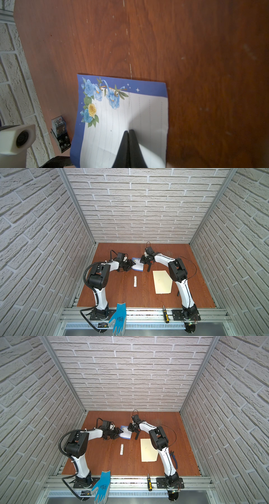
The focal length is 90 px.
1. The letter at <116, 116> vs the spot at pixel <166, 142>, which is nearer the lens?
spot at pixel <166, 142>
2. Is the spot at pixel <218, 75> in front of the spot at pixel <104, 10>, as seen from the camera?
Yes.
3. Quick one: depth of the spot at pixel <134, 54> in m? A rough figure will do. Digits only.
0.08
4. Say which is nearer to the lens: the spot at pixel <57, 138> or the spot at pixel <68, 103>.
spot at pixel <68, 103>
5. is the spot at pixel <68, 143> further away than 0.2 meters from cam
Yes.
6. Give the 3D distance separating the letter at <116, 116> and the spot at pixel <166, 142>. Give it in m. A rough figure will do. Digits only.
0.05
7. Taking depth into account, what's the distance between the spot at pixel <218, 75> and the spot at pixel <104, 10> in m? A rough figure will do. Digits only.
0.10
